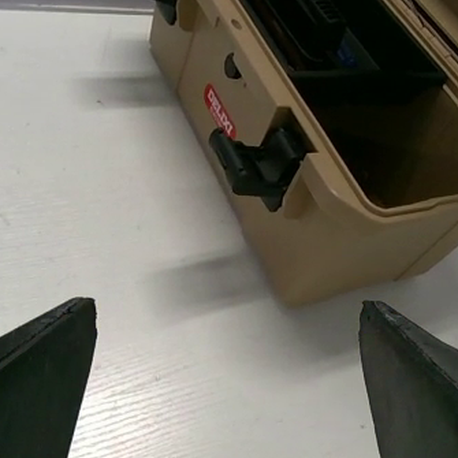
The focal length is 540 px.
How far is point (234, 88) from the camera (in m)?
0.51
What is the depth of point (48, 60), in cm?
61.5
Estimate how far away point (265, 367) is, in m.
0.48
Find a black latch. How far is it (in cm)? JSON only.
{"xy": [261, 171], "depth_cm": 43.1}
